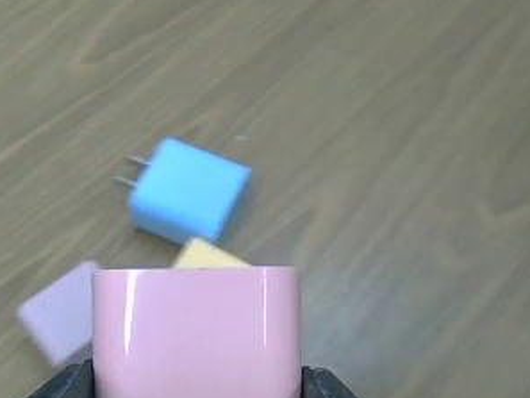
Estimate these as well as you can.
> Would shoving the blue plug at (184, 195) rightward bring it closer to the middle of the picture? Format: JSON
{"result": "yes"}
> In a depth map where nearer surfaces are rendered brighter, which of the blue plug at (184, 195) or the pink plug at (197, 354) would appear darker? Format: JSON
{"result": "the blue plug"}
